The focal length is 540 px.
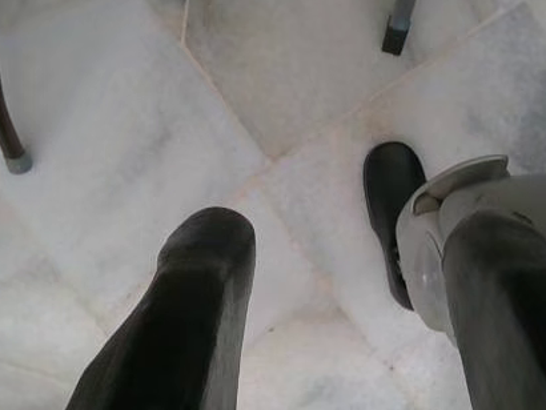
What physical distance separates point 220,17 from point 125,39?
0.353 ft

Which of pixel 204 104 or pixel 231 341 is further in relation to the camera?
pixel 204 104

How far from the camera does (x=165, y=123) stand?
2.002 feet

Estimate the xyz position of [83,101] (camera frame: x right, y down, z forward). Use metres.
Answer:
(-0.212, -0.115, 0.617)

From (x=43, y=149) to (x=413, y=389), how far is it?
510 millimetres

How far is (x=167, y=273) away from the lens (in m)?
0.08

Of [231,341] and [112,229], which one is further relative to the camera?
[112,229]

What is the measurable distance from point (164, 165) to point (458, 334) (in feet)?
1.80

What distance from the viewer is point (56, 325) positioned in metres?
0.65

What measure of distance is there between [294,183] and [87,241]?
0.25m

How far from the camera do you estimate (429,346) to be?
1.980ft

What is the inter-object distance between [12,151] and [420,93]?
0.45 m

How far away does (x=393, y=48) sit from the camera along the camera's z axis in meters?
0.57

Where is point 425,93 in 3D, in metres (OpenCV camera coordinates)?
(0.168, -0.121, 0.579)

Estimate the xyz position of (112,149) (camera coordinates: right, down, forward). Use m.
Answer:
(-0.180, -0.062, 0.620)

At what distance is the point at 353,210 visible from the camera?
599 millimetres

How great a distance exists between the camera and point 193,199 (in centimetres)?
61.6

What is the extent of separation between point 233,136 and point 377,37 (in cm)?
19.1

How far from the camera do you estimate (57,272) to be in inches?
25.27

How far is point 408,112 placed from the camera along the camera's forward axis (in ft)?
1.91
